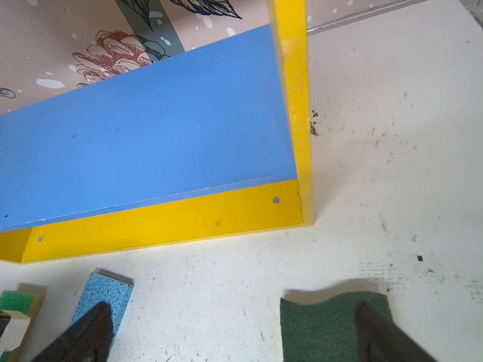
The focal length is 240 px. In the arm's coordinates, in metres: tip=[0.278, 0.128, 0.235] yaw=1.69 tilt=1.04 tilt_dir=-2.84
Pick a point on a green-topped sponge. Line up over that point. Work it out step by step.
Green-topped sponge: pixel (317, 327)
Going straight down, the gripper lands at: (286, 323)
Error right in the image ≈ 0.032 m
Error up in the image ≈ -0.004 m
Image right, in the arm's axes = (cos(yaw), sin(yaw)) = (cos(1.69), sin(1.69)) = (-0.119, 0.993)
Image up, in the arm's axes = (-sin(yaw), cos(yaw)) = (-0.993, -0.119)
Move = error right × image right + error up × image up = 0.032 × (-0.119, 0.993) + (-0.004) × (-0.993, -0.119) = (0.000, 0.032) m
Target = tip + move = (0.278, 0.128) + (0.000, 0.032) = (0.278, 0.160) m
Distance to move = √(0.000² + 0.032²) = 0.032 m
Lined up already (within 0.02 m)? 0.032 ≥ 0.02, so no
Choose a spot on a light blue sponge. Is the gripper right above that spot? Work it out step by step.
Light blue sponge: pixel (105, 289)
Going straight down, the gripper lands at: (286, 323)
Error right in the image ≈ -0.254 m
Error up in the image ≈ 0.043 m
Image right, in the arm's axes = (cos(yaw), sin(yaw)) = (cos(1.69), sin(1.69)) = (-0.119, 0.993)
Image up, in the arm's axes = (-sin(yaw), cos(yaw)) = (-0.993, -0.119)
Move = error right × image right + error up × image up = -0.254 × (-0.119, 0.993) + 0.043 × (-0.993, -0.119) = (-0.012, -0.257) m
Target = tip + move = (0.278, 0.128) + (-0.012, -0.257) = (0.266, -0.129) m
Distance to move = √((-0.012)² + (-0.257)²) = 0.257 m
Lined up (within 0.02 m)? 0.257 ≥ 0.02, so no
